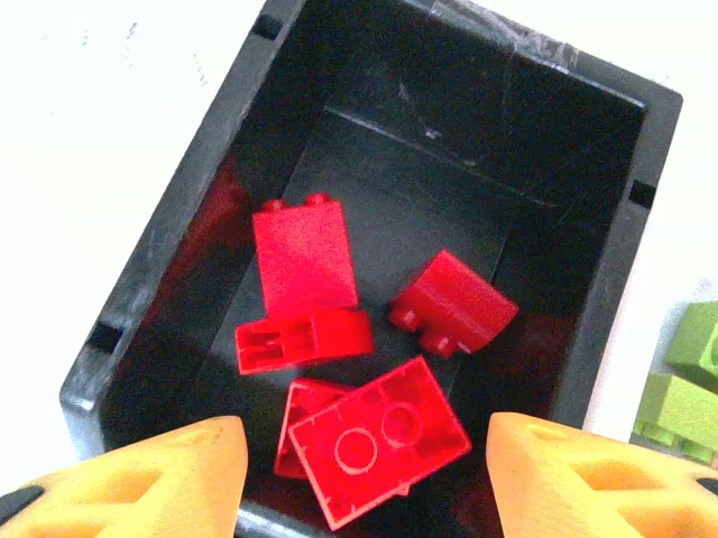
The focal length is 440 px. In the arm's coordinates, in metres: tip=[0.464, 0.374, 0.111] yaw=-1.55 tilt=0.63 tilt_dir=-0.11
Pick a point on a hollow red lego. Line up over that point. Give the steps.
Hollow red lego: pixel (320, 335)
Where the gripper would land: (353, 409)
Gap right in the image ≈ -0.011 m
Gap up in the image ≈ 0.022 m
Image right, in the arm's axes = (cos(yaw), sin(yaw)) = (cos(-1.55), sin(-1.55)) = (0.021, -1.000)
Image up, in the arm's axes = (-sin(yaw), cos(yaw)) = (1.000, 0.021)
Move = gap right × image right + gap up × image up = -0.011 × (0.021, -1.000) + 0.022 × (1.000, 0.021) = (0.022, 0.011) m
Target = tip + move = (0.464, 0.374) + (0.022, 0.011) = (0.486, 0.385) m
Length of the move = √(0.022² + 0.011²) = 0.025 m
Lined up before the move (within 0.02 m)? 0.025 ≥ 0.02, so no
